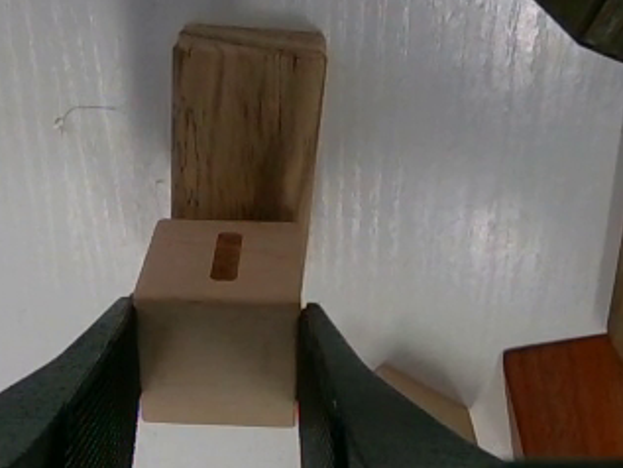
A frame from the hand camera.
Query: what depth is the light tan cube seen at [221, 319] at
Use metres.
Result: 0.133 meters
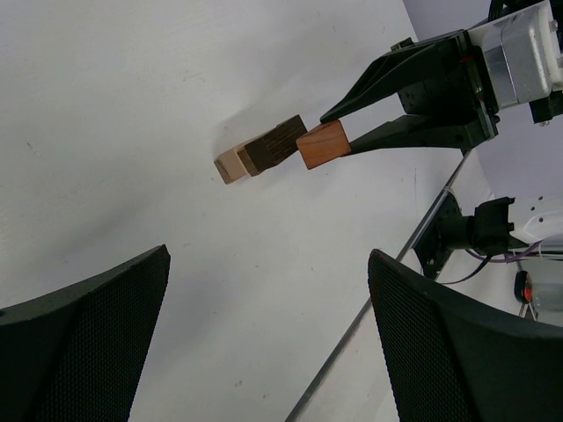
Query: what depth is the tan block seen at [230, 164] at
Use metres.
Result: 0.362 meters
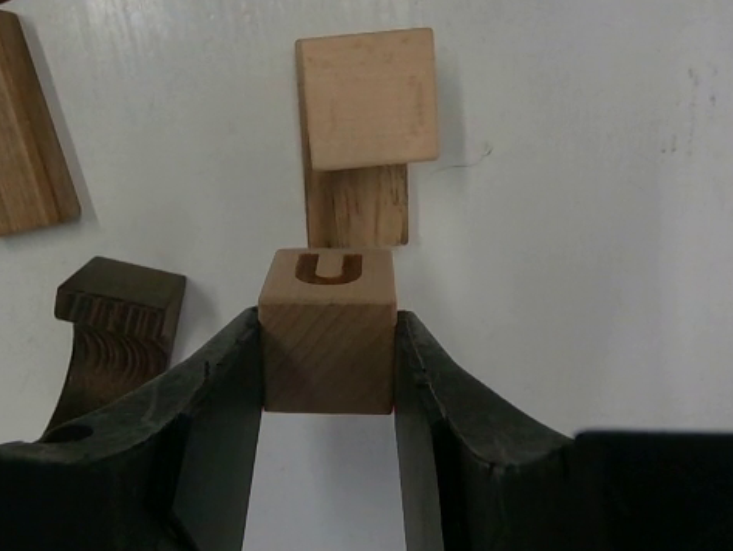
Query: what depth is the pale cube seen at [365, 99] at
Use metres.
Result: 0.135 meters
